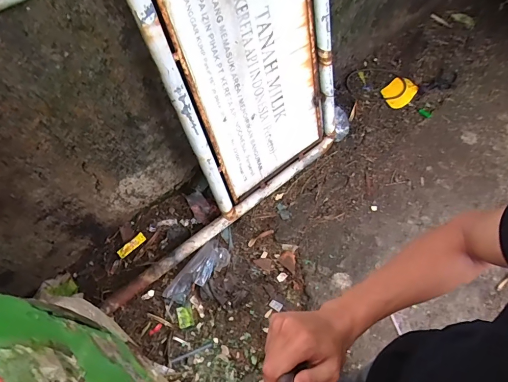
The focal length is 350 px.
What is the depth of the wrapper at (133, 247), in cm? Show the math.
Edge pixels: (118, 256), (144, 235)
True size ≈ 14.3 cm
Size in pixels = √((144 − 118)² + (256 − 235)²) = 33 px
Distance = focal length × true size ÷ size in pixels = 350 × 14.3 ÷ 33 = 151.7 cm
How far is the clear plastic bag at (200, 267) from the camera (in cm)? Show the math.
Edge pixels: (167, 299), (224, 247)
True size ≈ 32.7 cm
Size in pixels = √((224 − 167)² + (299 − 247)²) = 77 px
Distance = focal length × true size ÷ size in pixels = 350 × 32.7 ÷ 77 = 148.6 cm
